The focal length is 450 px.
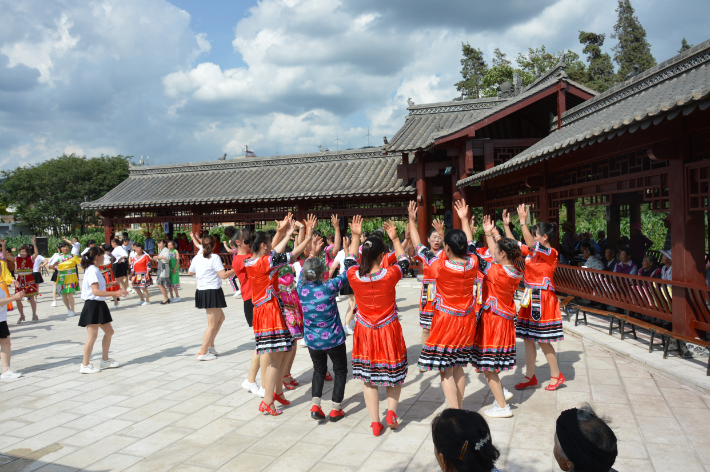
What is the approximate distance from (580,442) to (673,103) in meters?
3.88

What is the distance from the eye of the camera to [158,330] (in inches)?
342

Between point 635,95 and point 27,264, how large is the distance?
1274 centimetres

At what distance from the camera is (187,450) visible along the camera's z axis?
371cm

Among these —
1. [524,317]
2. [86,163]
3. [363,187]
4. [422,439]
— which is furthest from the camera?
[86,163]

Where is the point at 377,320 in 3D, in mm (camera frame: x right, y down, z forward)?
(193, 720, 3844)

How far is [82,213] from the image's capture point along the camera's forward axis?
3064 cm

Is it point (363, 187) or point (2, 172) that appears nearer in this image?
point (363, 187)

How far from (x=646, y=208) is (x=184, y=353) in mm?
21447

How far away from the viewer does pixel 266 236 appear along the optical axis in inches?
175

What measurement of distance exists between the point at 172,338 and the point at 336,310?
5.03 m

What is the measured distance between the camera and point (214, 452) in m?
3.65

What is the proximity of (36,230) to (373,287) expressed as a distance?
34171 millimetres

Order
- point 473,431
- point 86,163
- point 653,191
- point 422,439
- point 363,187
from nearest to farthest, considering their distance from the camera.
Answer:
point 473,431, point 422,439, point 653,191, point 363,187, point 86,163

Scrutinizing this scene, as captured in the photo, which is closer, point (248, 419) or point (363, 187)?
point (248, 419)

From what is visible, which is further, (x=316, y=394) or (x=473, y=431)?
(x=316, y=394)

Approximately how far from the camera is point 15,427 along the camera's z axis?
14.1 ft

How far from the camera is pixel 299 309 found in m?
4.68

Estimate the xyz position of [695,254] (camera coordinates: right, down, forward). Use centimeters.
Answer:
(406, 21, 536)

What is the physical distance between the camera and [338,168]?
56.6 feet

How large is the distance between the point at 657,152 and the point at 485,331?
3.25m

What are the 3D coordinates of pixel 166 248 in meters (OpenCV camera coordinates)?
(-4.94, 0.32, 11.77)

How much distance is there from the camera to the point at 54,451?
378cm
